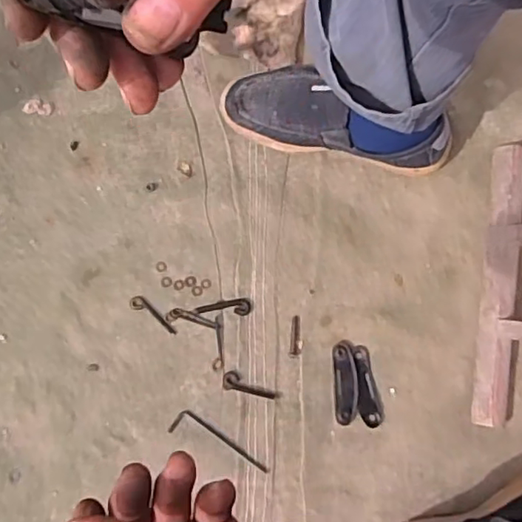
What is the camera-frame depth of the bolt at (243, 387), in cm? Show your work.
Edges: (222, 381), (279, 393)
True size parallel to the image plane ≈ 6.5 cm
Apparent size = √((279 − 222)² + (393 − 381)²) = 58 px
Focal length ≈ 580 px
Depth = focal length × true size / apparent size = 580 × 6.5 / 58 = 65.0 cm
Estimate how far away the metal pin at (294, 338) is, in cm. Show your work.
Edges: (297, 315), (294, 357)
True size parallel to the image plane ≈ 4.8 cm
Apparent size = √((297 − 294)² + (357 − 315)²) = 42 px
Depth = focal length × true size / apparent size = 580 × 4.8 / 42 = 66.3 cm
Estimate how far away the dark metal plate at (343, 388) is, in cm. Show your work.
Edges: (343, 340), (347, 426)
True size parallel to the image plane ≈ 9.6 cm
Apparent size = √((347 − 343)² + (426 − 340)²) = 86 px
Depth = focal length × true size / apparent size = 580 × 9.6 / 86 = 64.7 cm
